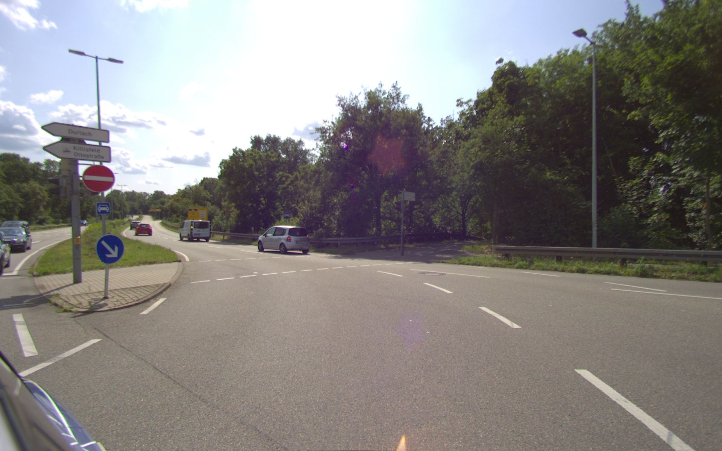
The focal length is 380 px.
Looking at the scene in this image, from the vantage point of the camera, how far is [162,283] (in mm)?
9426

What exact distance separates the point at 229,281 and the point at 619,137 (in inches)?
890

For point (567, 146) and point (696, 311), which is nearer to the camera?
point (696, 311)

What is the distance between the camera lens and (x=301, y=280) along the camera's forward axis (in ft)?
34.0

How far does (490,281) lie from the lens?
1014 cm

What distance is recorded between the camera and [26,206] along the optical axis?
76.2 m

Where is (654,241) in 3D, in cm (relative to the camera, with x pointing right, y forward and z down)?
(1173, 1474, 67)

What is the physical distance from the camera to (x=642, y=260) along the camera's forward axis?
14016 mm

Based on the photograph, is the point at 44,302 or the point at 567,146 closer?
the point at 44,302

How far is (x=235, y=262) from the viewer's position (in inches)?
622

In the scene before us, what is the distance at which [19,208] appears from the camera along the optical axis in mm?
69621

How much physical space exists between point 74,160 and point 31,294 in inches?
139

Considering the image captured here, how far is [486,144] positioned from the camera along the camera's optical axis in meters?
20.3

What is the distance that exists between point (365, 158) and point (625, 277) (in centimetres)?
1519

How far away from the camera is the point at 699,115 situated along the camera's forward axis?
12.3 m

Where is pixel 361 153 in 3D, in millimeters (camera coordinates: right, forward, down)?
(384, 23356, -4311)

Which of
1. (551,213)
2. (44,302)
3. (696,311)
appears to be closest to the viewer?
(696,311)

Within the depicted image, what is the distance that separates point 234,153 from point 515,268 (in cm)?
3120

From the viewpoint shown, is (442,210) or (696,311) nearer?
(696,311)

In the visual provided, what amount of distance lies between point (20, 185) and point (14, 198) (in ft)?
33.6

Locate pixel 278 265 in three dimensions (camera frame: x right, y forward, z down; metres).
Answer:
(-2.96, 14.41, 1.55)

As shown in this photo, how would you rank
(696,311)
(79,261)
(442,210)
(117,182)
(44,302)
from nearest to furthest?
1. (696,311)
2. (44,302)
3. (117,182)
4. (79,261)
5. (442,210)

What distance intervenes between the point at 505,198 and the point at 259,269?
12.7 meters
